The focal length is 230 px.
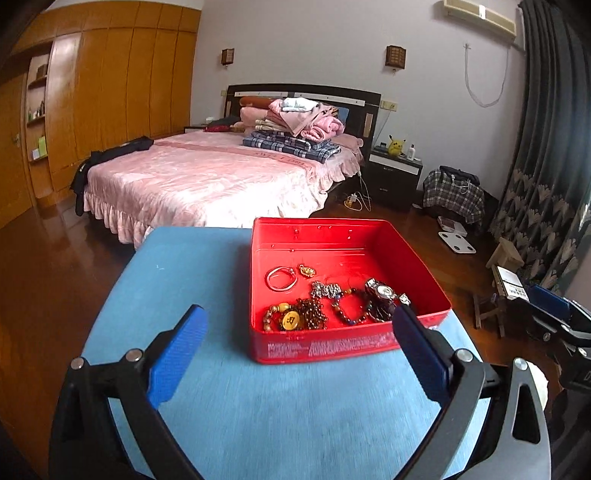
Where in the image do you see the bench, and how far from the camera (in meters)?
[260, 413], 0.186 meters

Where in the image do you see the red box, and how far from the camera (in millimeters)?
[348,346], 232 millimeters

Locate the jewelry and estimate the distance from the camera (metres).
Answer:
(317,313), 0.281 metres

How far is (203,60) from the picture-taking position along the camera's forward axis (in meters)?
2.515

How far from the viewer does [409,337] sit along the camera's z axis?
88mm

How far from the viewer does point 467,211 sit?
1745mm

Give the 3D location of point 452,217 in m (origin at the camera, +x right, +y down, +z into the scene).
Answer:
(1.496, -0.224, 1.859)

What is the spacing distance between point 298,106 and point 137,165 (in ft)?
3.232

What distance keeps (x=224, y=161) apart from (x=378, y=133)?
1.714 m

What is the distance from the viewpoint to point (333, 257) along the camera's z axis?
16.59 inches

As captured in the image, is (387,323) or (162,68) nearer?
(387,323)

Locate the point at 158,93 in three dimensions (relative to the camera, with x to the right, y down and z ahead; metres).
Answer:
(-1.932, -2.060, 2.380)

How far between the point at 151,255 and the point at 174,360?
0.369 meters

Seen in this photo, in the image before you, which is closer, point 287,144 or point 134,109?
point 287,144

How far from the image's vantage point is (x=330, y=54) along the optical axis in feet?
6.195

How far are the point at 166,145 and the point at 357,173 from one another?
64.54 inches

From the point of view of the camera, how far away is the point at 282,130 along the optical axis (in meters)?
1.332

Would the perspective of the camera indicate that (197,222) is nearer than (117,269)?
Yes

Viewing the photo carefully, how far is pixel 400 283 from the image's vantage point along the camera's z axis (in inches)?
13.96

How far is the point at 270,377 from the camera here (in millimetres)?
224
